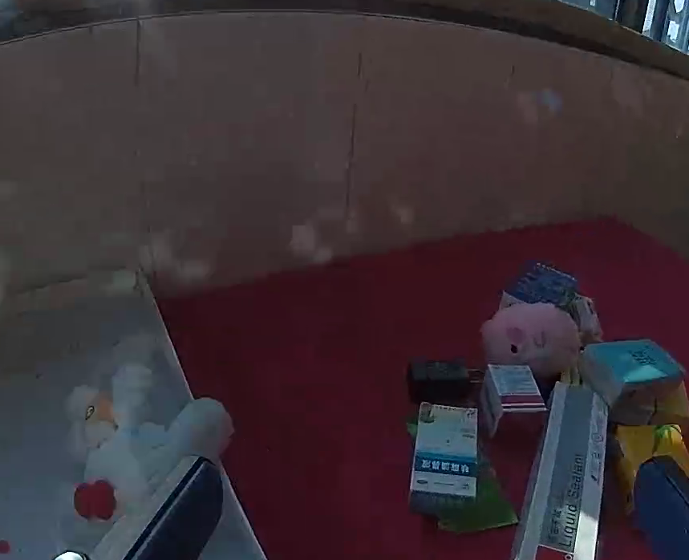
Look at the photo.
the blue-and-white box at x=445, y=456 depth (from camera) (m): 0.261
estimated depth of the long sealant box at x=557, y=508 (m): 0.233
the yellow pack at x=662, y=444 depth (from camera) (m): 0.267
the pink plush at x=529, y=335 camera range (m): 0.334
